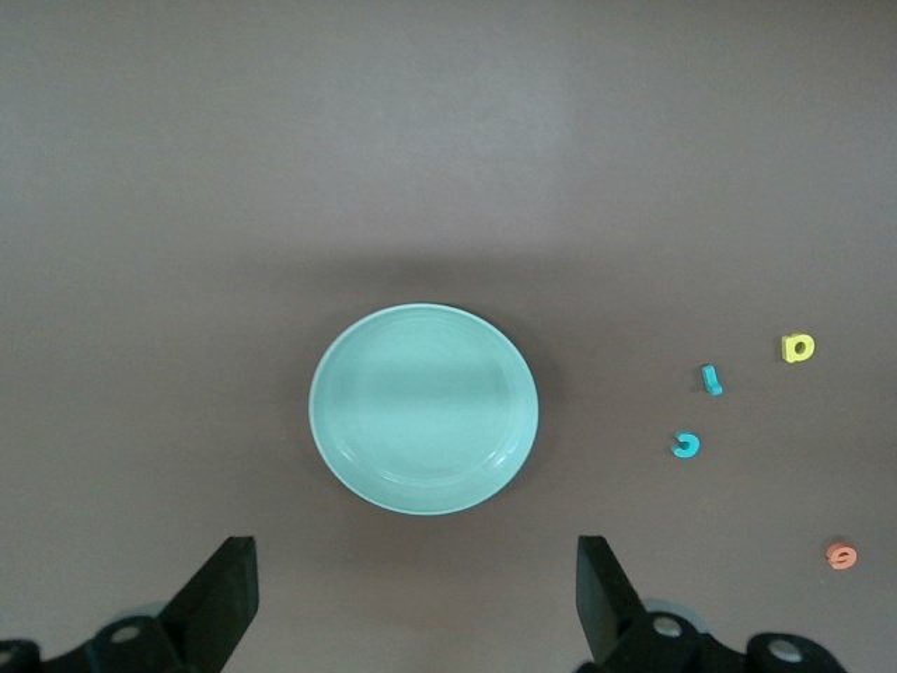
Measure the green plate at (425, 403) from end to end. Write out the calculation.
Actual size ≈ 19.6 cm
Edges: (310, 408), (537, 408)
Apparent size = 537 − 310 = 227 px
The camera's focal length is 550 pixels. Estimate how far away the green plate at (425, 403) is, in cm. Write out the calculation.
Depth = focal length × actual size / apparent size = 550 × 19.6 / 227 = 47.5 cm
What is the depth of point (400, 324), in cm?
46.3
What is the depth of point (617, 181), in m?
0.44
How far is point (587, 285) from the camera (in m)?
0.47
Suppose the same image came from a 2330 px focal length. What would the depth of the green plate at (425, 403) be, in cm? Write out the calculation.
Depth = focal length × actual size / apparent size = 2330 × 19.6 / 227 = 201.2 cm
